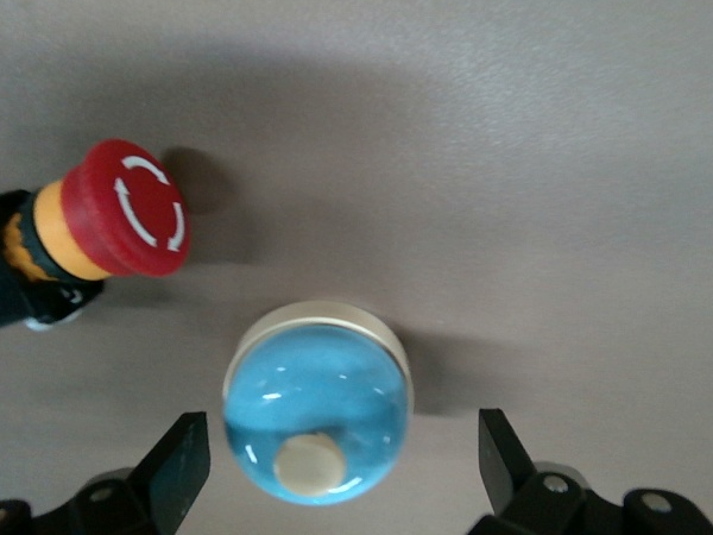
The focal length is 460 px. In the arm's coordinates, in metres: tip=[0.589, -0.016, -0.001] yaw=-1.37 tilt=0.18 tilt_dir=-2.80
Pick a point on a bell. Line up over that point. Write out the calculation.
Bell: pixel (317, 410)
Where the gripper would land: (343, 419)
Gap right in the image ≈ -0.005 m
Gap up in the image ≈ 0.024 m
Image right, in the arm's axes = (cos(yaw), sin(yaw)) = (cos(-1.37), sin(-1.37)) = (0.199, -0.980)
Image up, in the arm's axes = (-sin(yaw), cos(yaw)) = (0.980, 0.199)
Move = gap right × image right + gap up × image up = -0.005 × (0.199, -0.980) + 0.024 × (0.980, 0.199) = (0.023, 0.010) m
New position = tip + move = (0.589, -0.016) + (0.023, 0.010) = (0.612, -0.006) m
Length of the move = √(0.023² + 0.010²) = 0.025 m
Already lined up (within 0.02 m)? 0.025 ≥ 0.02, so no
